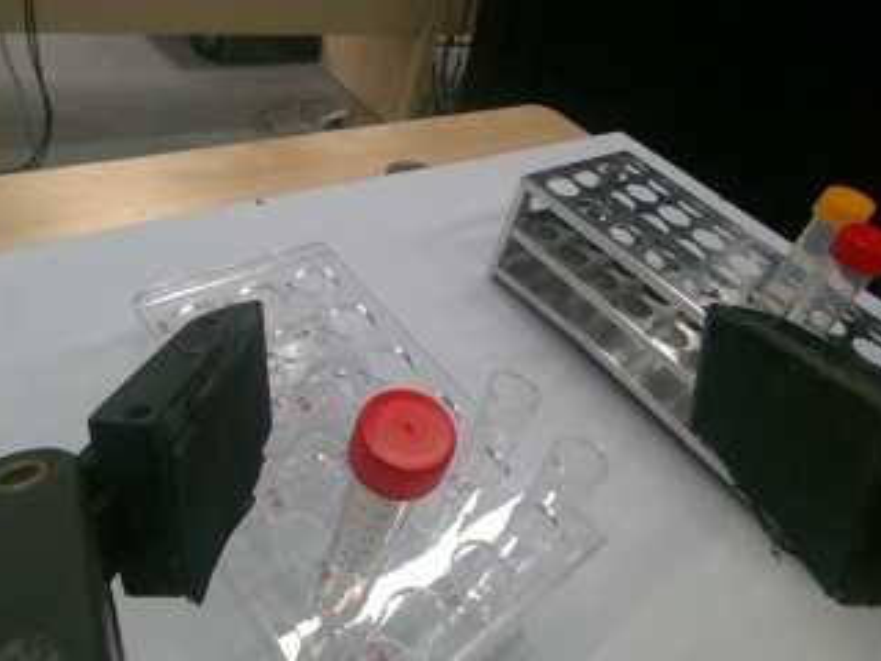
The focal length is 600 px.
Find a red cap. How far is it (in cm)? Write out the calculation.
Pixel: (403, 442)
Endpoints: (378, 491), (426, 395)
Size in the image = √((426 − 378)² + (491 − 395)²) = 107 px
Real size ≈ 2.2 cm
Depth = focal length × real size ÷ size in the image = 600 × 2.2 ÷ 107 = 12.3 cm
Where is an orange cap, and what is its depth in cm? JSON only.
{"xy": [843, 207], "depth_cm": 25.9}
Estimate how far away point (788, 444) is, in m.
0.078
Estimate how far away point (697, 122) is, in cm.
109.5
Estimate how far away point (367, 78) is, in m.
2.029
